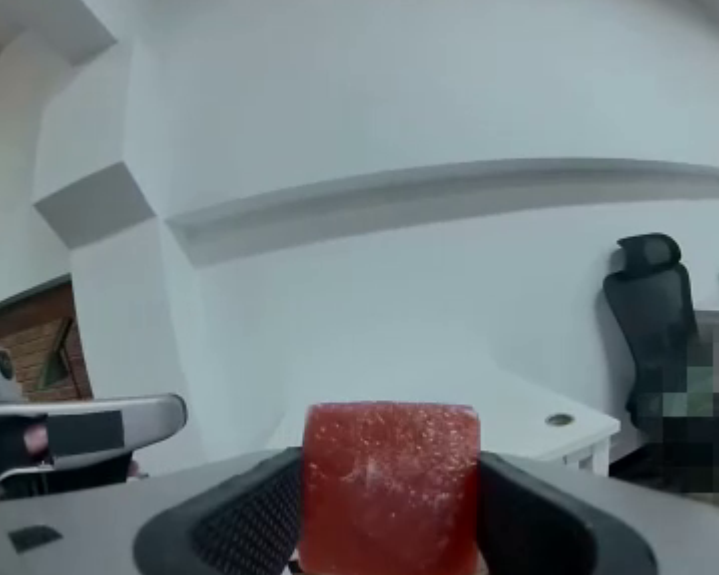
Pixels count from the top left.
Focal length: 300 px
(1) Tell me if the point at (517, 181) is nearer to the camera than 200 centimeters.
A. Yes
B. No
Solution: A
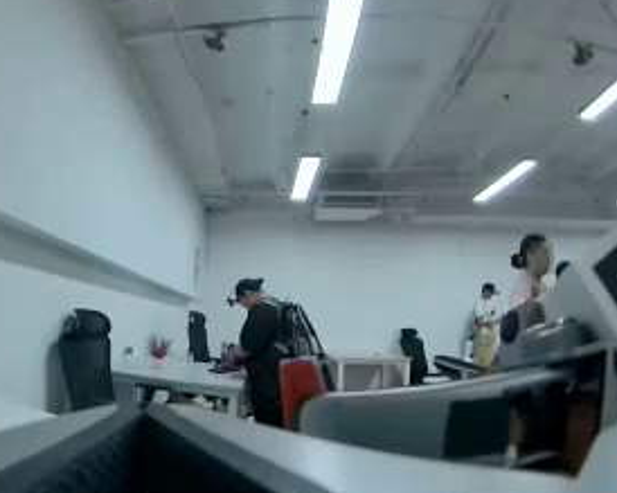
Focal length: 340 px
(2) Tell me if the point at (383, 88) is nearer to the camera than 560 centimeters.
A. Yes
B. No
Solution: A
